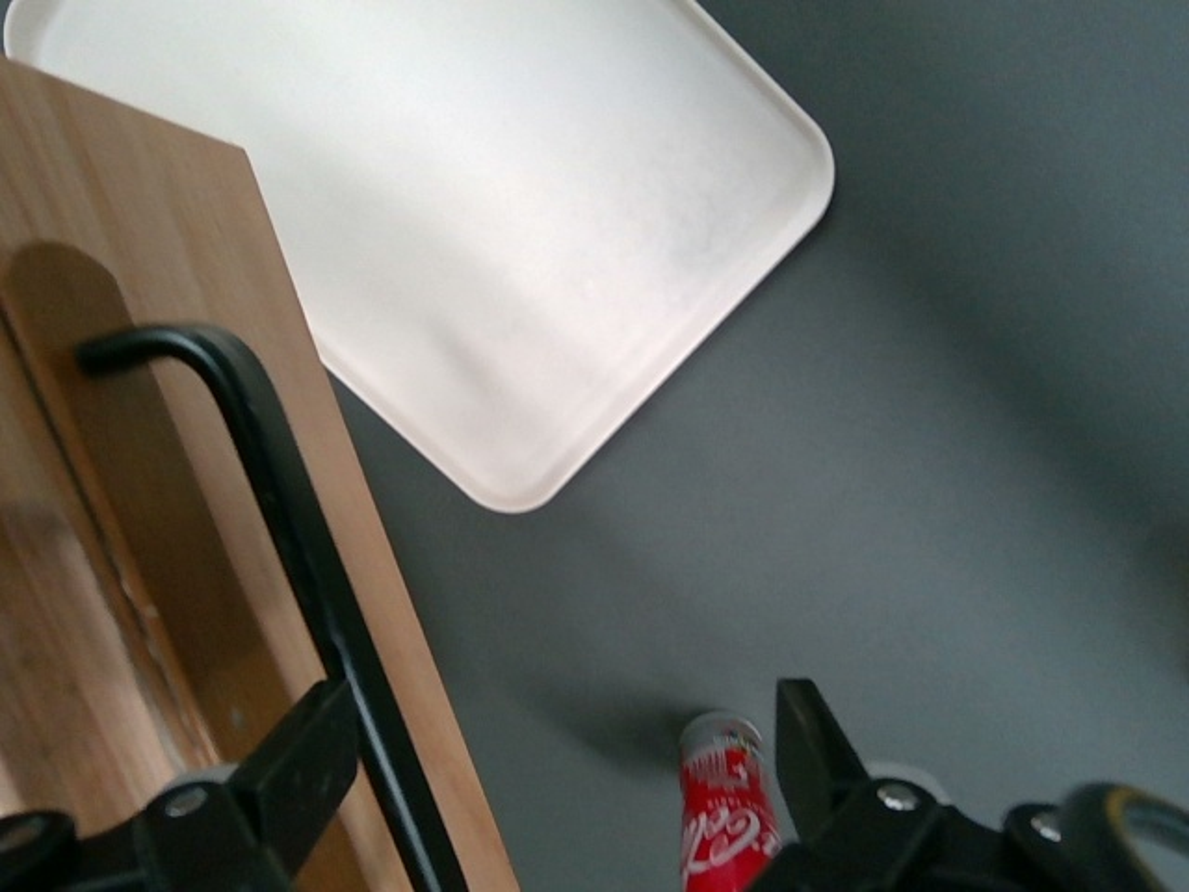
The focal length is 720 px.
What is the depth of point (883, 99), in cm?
35.3
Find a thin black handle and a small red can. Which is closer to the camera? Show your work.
Thin black handle: pixel (212, 352), depth ≈ 14.5 cm
Small red can: pixel (729, 822), depth ≈ 35.7 cm
Compare the depths: 14.5 < 35.7
Closer to the camera: thin black handle
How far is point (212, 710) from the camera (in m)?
0.15
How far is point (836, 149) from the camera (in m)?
0.36
